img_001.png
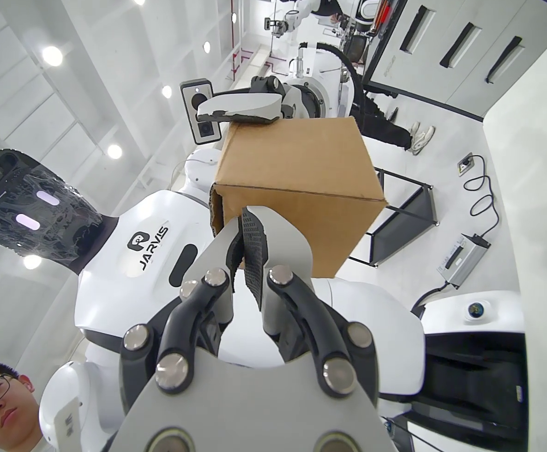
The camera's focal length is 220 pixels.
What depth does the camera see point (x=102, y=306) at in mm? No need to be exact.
Approximately 312mm.
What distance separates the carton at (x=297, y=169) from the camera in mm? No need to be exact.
114mm, roughly.
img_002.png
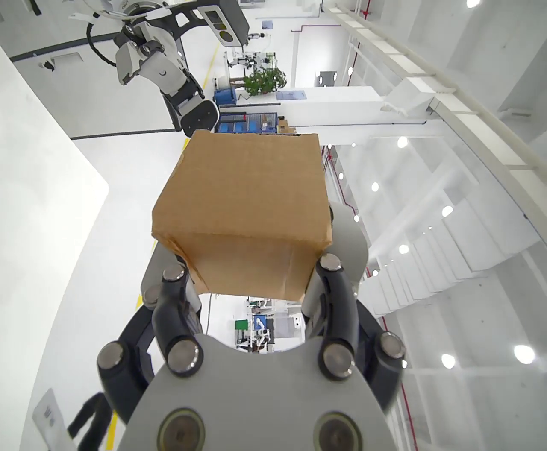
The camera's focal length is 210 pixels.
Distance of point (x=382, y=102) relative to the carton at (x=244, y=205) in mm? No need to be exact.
They're about 6189mm apart.
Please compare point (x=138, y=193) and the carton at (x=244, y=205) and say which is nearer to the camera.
The carton at (x=244, y=205), I think.
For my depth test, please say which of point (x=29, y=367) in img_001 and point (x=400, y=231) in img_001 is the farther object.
It's point (x=29, y=367) in img_001.
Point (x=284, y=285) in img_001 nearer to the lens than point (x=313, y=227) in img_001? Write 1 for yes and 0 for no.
1
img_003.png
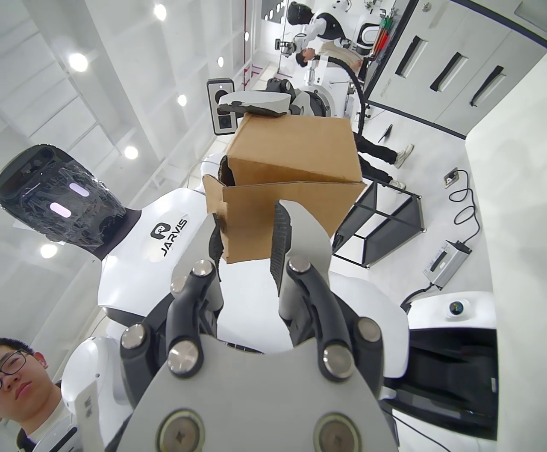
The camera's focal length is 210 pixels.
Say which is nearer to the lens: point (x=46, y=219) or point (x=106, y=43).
point (x=46, y=219)
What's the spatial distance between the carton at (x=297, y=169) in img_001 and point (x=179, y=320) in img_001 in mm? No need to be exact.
Looks like 85mm.
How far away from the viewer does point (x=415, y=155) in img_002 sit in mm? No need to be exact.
4923mm from the camera.
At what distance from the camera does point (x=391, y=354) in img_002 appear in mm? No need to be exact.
The depth is 68mm.
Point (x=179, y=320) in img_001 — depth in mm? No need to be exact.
70mm from the camera.
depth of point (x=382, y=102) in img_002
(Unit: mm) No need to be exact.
I'd say 4815mm.
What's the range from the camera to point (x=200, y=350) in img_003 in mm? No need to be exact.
It's 63mm away.
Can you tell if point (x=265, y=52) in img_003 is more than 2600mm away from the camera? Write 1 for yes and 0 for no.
1
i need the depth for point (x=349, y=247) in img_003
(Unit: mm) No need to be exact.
2403mm.
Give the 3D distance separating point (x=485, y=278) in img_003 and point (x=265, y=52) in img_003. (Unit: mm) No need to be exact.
Approximately 8011mm.
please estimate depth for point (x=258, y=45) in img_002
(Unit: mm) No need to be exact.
Somewhere near 5506mm.
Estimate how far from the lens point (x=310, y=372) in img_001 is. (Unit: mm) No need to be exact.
About 61mm.
